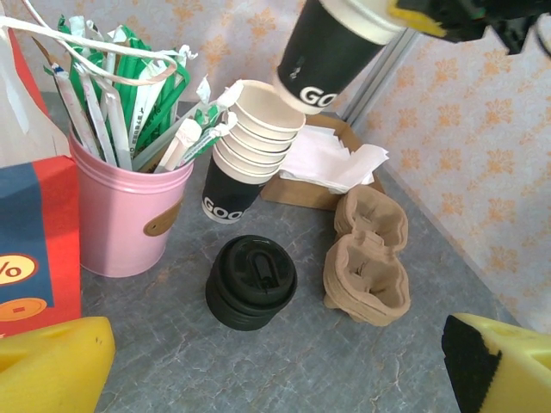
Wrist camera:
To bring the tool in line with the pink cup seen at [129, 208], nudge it left.
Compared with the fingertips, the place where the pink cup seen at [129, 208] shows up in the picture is higher.
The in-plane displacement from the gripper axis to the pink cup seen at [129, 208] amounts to 12.4cm to the left and 5.3cm down.
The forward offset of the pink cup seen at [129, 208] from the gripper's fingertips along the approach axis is 18.5cm.
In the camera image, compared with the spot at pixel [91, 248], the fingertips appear lower.
